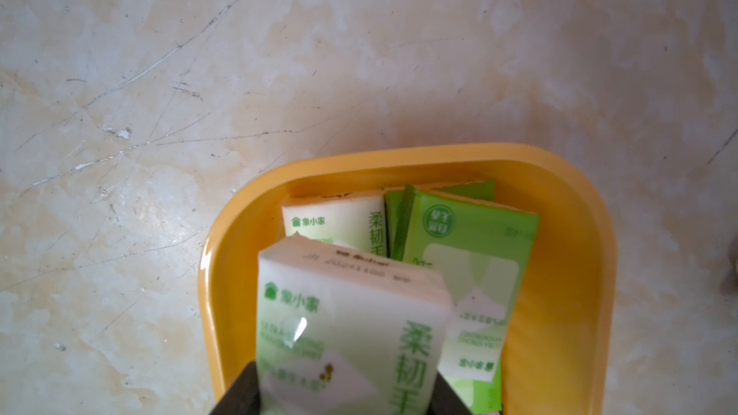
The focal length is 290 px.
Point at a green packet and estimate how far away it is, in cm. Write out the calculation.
Position in the image: (335, 330)
Edge pixels: (256, 355), (438, 359)
Apparent size = √((438 − 256)² + (359 − 355)²) = 182 px
Actual size ≈ 4.8 cm
Depth = focal length × actual size ÷ apparent size = 290 × 4.8 ÷ 182 = 7.6 cm
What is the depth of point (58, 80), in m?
0.16
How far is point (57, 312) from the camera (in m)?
0.19
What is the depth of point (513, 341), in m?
0.17
